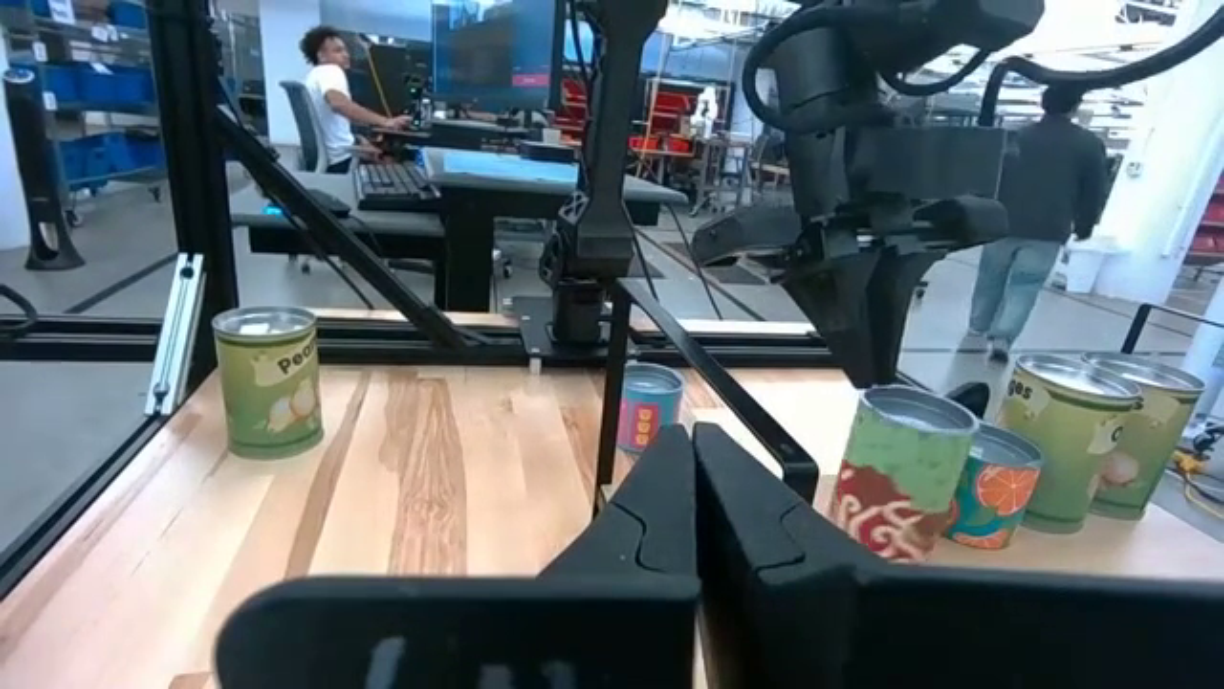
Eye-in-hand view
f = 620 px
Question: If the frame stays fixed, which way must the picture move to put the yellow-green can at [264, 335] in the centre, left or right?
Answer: right

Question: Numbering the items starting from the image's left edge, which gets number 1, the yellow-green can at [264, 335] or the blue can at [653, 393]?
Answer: the yellow-green can

